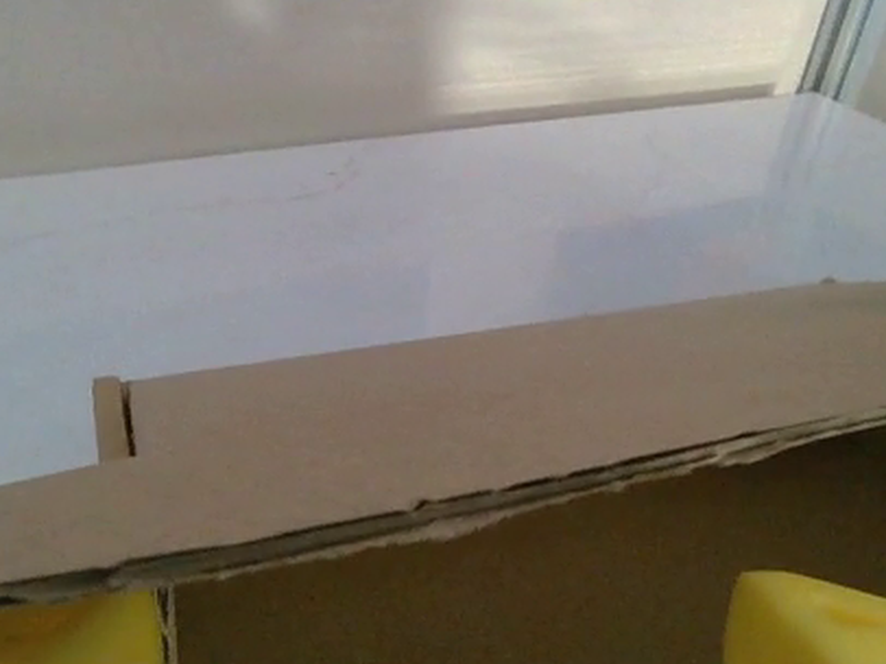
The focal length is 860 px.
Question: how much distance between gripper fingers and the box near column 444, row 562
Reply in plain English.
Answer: The distance separating the box near column 444, row 562 from the fingertips is 7.3 inches.

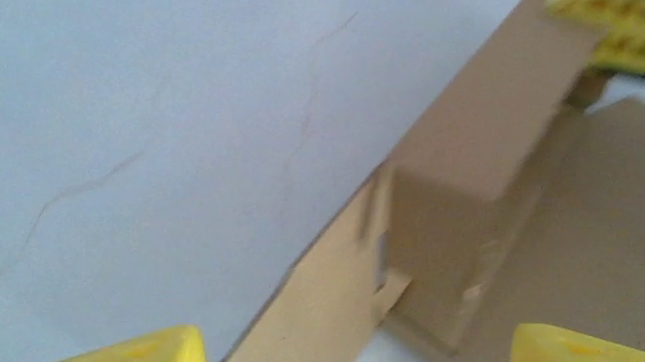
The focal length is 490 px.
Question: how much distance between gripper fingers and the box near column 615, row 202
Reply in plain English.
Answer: The distance separating the box near column 615, row 202 from the fingertips is 14.5 inches.

